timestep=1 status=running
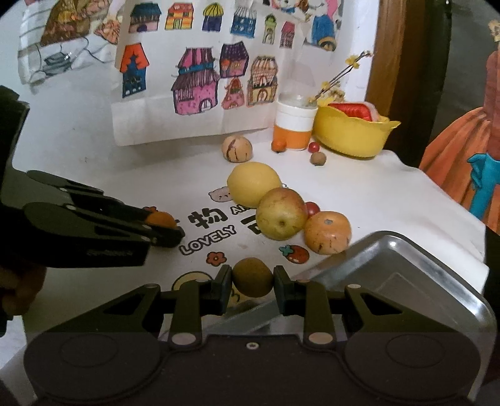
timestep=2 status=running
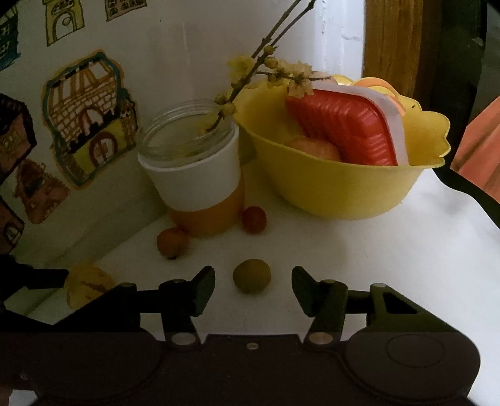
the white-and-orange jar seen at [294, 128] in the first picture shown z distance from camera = 43 cm
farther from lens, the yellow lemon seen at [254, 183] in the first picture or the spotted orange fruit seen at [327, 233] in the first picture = the yellow lemon
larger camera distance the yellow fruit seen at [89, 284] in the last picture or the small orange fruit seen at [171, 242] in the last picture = the small orange fruit
